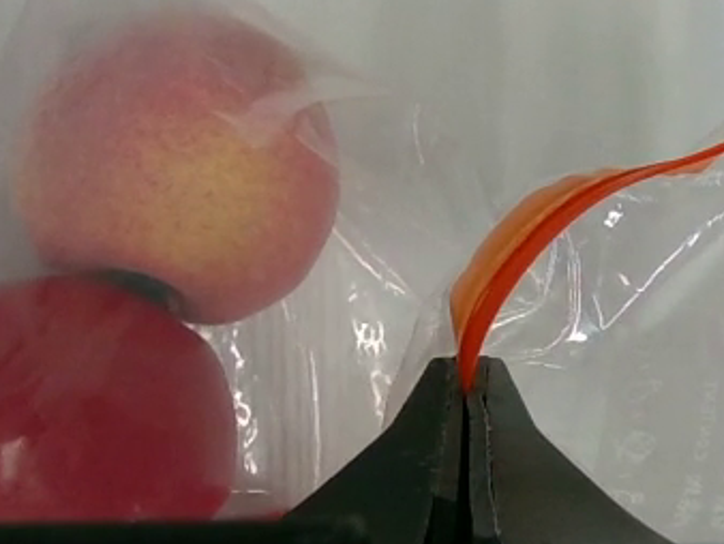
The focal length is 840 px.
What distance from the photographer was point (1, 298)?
21.2cm

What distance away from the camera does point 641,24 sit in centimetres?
32.5

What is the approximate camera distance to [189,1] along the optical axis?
24.7 cm

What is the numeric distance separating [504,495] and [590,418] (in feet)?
0.79

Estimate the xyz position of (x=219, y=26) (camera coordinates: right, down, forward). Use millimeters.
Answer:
(-41, -71, 248)

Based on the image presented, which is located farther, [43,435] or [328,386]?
[328,386]

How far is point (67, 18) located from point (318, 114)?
73 mm

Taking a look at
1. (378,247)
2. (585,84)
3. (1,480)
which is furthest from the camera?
(585,84)

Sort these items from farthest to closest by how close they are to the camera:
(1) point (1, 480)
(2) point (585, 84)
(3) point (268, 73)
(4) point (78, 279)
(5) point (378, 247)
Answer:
(2) point (585, 84), (5) point (378, 247), (3) point (268, 73), (4) point (78, 279), (1) point (1, 480)

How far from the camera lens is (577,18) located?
31.0 centimetres

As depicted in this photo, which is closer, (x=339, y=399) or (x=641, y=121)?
(x=339, y=399)

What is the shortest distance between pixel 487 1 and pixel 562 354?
13.0cm

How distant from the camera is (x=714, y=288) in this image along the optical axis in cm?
34.2

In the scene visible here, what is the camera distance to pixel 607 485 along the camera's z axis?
31.4cm

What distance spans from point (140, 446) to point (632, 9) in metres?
0.25

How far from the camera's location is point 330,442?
0.27 metres

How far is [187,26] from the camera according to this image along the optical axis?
0.798ft

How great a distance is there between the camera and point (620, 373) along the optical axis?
31.8cm

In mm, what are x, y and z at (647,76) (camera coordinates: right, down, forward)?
(115, -79, 325)

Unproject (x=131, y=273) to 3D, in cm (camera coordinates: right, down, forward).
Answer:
(-5.7, 0.0, 21.7)

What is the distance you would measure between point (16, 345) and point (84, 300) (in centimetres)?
1.8

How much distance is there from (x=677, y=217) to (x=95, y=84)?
0.23 m

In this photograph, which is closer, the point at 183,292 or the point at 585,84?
the point at 183,292
